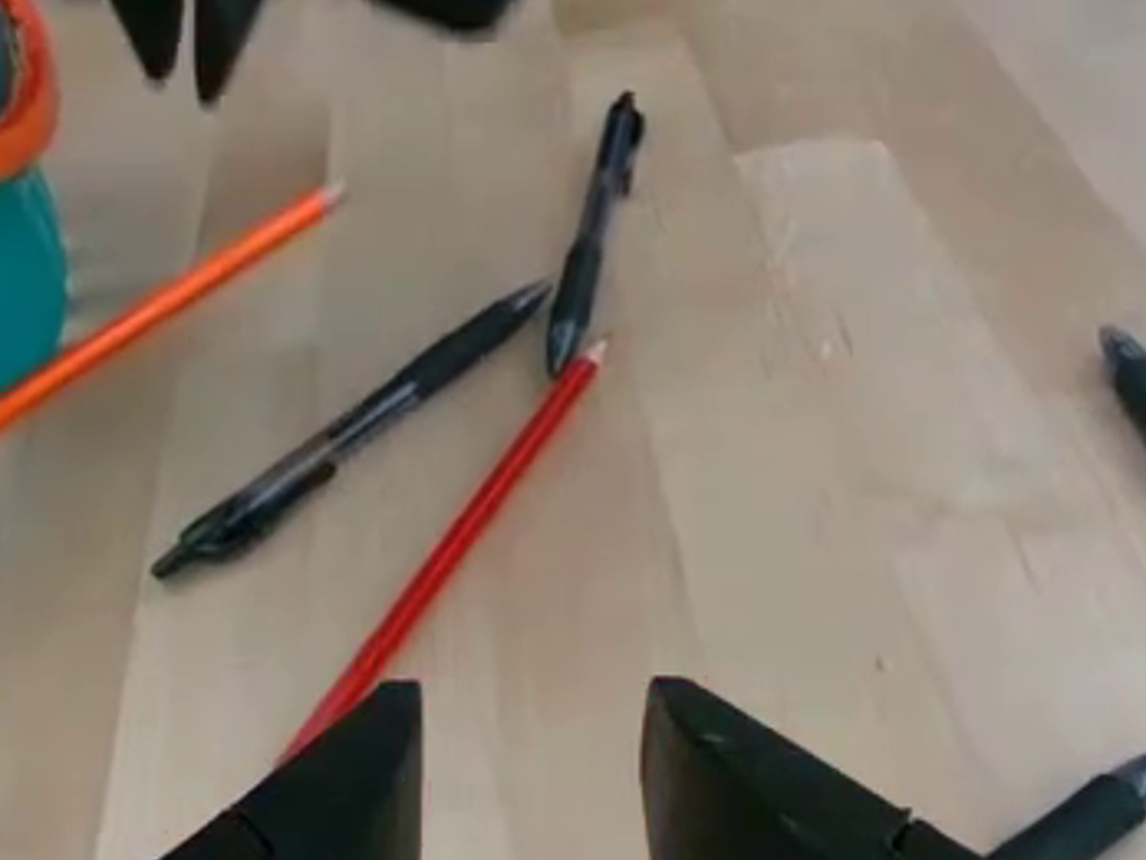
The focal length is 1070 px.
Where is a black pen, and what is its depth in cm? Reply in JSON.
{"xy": [228, 528], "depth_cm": 28.5}
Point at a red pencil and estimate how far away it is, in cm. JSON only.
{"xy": [531, 443], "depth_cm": 28.8}
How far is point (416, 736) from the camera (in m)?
0.093
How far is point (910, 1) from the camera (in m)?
0.396
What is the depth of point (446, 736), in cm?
24.3
